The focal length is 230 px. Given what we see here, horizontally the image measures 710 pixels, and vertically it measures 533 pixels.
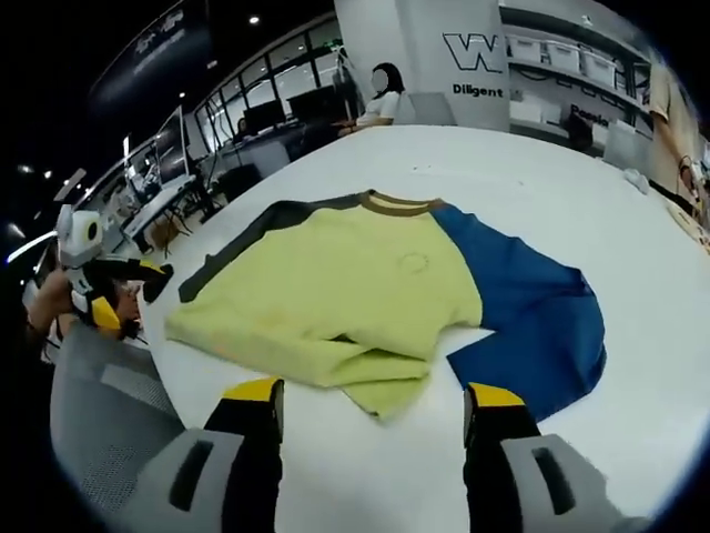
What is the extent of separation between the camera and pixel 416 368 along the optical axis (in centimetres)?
17.0

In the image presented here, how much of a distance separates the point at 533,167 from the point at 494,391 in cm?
58.4

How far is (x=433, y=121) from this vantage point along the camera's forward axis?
5.111ft

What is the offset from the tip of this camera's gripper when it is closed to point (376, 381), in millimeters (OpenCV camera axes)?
(-5, 26, 45)

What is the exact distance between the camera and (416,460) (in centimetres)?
12.3

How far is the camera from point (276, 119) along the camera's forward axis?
2.297m

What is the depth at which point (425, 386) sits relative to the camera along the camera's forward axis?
0.160 m

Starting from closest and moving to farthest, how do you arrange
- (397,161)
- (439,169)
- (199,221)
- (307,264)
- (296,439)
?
(296,439), (307,264), (439,169), (397,161), (199,221)

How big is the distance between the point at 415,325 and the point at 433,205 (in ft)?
0.681

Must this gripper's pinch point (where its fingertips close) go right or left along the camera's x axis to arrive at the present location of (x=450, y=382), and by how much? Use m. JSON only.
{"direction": "right", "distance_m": 0.052}

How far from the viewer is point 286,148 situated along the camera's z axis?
181.5 centimetres

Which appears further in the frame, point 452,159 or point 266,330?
point 452,159

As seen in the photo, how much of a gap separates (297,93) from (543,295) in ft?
14.031

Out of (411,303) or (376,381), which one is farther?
(411,303)

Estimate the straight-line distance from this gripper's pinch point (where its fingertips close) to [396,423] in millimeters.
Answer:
54

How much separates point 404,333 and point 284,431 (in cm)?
13.1

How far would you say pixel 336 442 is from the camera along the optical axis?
0.142 m

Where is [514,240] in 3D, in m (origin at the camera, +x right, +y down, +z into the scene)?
(0.184, -0.047, 0.252)

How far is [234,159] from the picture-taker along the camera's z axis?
2.141m

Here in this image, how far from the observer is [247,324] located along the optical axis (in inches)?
9.31

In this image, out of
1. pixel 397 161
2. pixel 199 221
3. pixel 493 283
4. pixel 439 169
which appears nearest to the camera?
pixel 493 283

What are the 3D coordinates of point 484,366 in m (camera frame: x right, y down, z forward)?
(0.091, 0.070, 0.159)

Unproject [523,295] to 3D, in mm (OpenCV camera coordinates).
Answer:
(152, 18, 193)

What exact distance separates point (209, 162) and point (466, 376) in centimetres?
465.8

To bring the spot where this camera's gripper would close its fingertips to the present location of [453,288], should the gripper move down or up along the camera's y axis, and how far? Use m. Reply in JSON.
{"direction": "up", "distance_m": 0.045}

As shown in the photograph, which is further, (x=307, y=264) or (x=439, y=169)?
(x=439, y=169)

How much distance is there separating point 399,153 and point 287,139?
1.735 m
